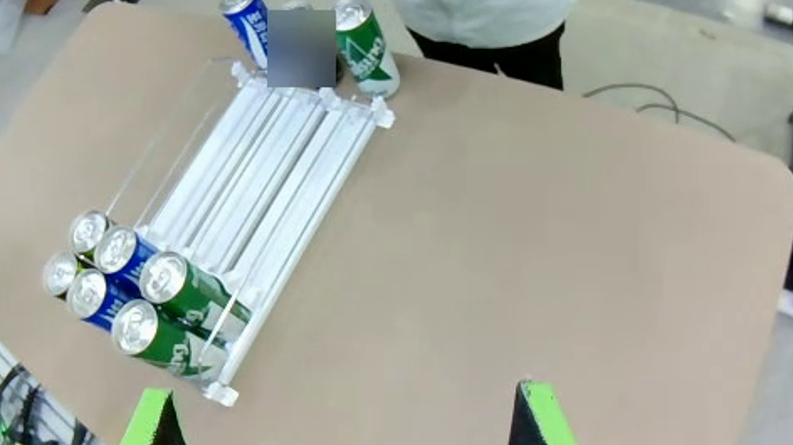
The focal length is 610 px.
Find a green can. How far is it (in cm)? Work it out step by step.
Position in the image: (362, 41)
Endpoints: (344, 57), (384, 40)
Size in the image = sqrt((384 - 344)^2 + (57 - 40)^2) = 43 px
Actual size: about 4.9 cm
Depth = focal length * actual size / size in the image = 610 * 4.9 / 43 = 69.5 cm
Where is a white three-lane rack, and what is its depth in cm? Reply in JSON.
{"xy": [242, 200], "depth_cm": 72.2}
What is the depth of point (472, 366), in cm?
55.7
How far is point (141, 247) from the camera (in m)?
0.58
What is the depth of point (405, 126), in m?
0.70
